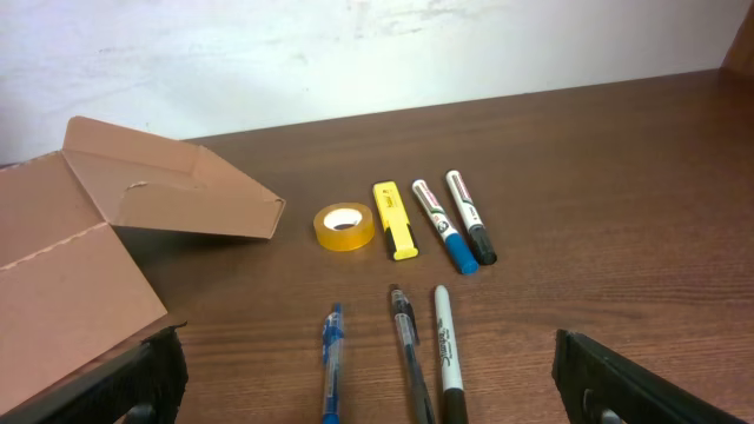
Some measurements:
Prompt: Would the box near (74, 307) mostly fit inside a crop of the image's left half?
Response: Yes.

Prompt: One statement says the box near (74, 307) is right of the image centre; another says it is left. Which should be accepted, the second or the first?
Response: The second.

